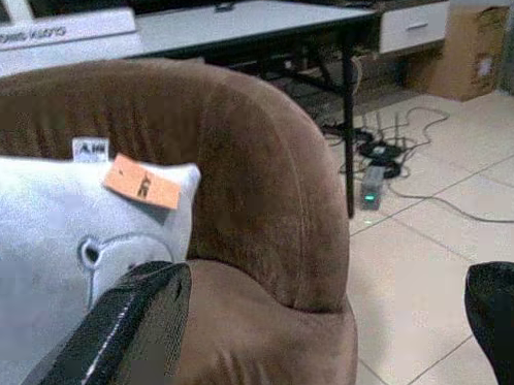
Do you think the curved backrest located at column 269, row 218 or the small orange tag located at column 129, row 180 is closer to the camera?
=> The small orange tag.
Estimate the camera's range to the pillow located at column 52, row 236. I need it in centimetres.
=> 25.8 centimetres.
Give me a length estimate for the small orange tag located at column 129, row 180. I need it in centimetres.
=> 6.0 centimetres.
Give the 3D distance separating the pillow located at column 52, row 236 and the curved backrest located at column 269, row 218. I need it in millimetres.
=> 414 millimetres.
